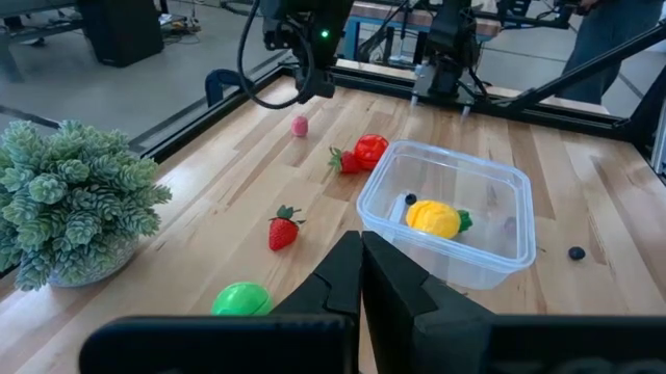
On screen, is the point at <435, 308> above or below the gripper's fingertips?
In the shot, the point at <435, 308> is below the gripper's fingertips.
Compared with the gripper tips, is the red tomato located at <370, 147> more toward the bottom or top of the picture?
The red tomato located at <370, 147> is closer to the top edge than the gripper tips.
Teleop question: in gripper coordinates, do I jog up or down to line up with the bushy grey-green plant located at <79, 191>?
Move the gripper down.
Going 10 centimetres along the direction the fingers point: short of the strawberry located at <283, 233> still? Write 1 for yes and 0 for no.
1
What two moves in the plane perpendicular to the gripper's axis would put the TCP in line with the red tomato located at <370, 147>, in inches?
Move the gripper 1.5 inches to the right and 2.0 inches down.
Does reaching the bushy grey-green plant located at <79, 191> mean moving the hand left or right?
Hmm, left.
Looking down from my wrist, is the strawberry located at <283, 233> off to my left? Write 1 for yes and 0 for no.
1
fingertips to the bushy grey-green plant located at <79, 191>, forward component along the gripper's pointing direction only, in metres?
0.144 metres.
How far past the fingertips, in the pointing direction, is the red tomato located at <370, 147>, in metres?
Estimated 0.381 metres.
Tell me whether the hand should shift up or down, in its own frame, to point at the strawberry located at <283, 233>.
For pointing at the strawberry located at <283, 233>, the required vertical shift in gripper coordinates is down.
